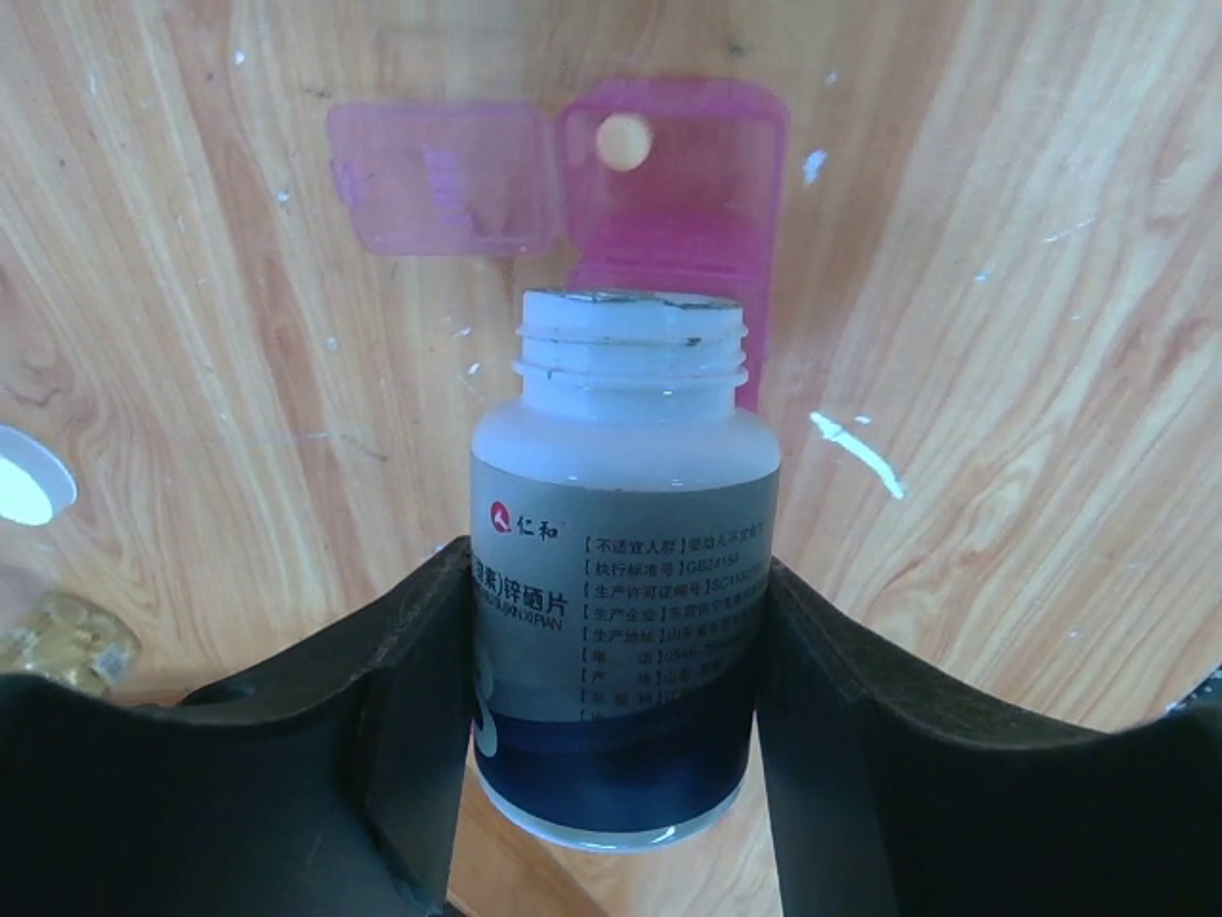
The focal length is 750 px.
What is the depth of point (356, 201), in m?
0.138
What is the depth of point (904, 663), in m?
0.089
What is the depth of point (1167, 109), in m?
0.122
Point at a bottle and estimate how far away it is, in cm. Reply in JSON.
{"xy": [625, 482], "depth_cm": 10.1}
